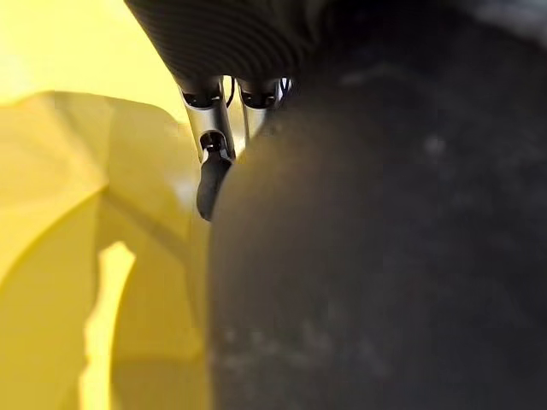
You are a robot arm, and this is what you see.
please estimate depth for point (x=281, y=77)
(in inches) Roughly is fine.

3 in.

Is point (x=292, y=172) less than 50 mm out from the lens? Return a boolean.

False

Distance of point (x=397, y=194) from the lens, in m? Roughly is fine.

0.05 m.

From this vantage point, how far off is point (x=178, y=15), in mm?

62 mm.

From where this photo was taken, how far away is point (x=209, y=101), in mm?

104 mm.

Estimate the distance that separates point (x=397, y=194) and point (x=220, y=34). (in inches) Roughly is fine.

2 in.

